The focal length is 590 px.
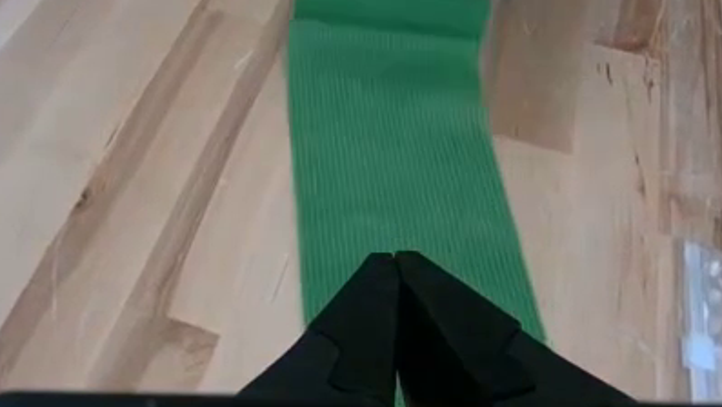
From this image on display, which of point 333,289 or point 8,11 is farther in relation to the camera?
point 8,11

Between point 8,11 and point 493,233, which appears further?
point 8,11

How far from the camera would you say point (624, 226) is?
28.7 centimetres

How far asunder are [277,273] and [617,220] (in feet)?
0.534

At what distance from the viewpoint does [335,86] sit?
313 mm

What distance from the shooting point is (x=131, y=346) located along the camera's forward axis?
240mm

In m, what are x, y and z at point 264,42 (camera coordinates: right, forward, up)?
(-0.055, 0.326, 0.091)

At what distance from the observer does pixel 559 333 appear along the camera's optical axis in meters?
0.259

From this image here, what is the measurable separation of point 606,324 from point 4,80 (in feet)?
1.051

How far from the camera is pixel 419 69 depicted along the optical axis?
1.057ft

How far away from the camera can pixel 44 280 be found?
25.0 centimetres

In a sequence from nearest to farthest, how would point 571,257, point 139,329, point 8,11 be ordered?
point 139,329, point 571,257, point 8,11

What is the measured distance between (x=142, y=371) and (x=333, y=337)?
193 millimetres

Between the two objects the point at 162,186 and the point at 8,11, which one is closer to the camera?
the point at 162,186

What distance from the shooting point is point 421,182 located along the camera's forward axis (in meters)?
0.289

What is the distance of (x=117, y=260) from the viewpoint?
0.257 meters

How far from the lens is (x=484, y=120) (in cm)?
31.1

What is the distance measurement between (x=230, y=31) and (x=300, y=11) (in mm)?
42

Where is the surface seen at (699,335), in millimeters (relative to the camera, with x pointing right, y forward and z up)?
(145, 263, -56)

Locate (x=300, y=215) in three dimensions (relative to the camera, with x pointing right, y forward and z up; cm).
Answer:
(-2.9, 27.6, -0.5)

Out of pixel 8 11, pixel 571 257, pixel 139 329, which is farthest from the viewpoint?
pixel 8 11

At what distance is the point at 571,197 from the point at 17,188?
0.267 m

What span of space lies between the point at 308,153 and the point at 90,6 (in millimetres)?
164
